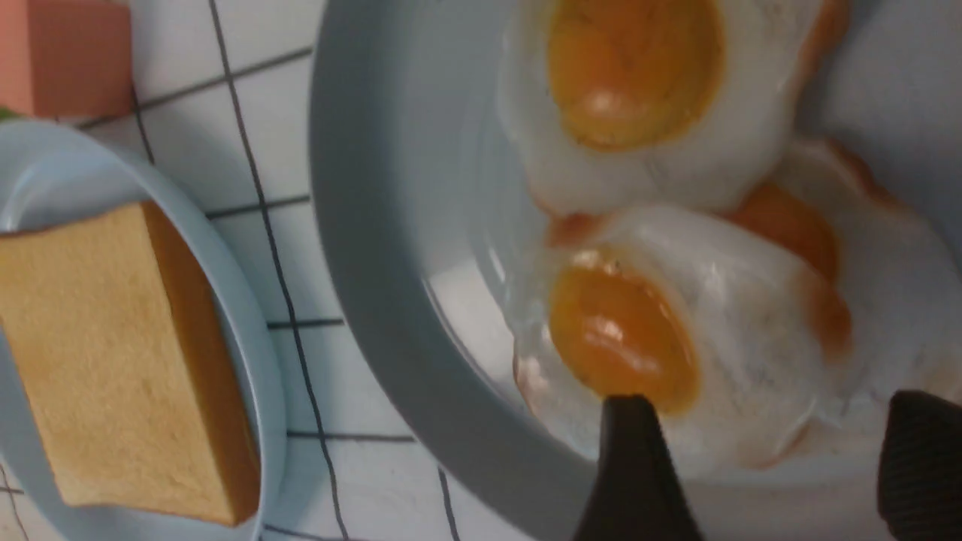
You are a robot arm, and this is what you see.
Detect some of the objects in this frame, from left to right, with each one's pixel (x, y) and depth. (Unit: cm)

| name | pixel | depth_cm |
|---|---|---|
| light blue bowl | [50, 174] | 27.9 |
| pink block | [65, 58] | 22.9 |
| bread slice | [110, 321] | 25.6 |
| gray plate | [406, 142] | 20.2 |
| fried egg | [605, 106] | 15.5 |
| fried egg | [733, 339] | 14.0 |
| fried egg | [900, 285] | 14.7 |

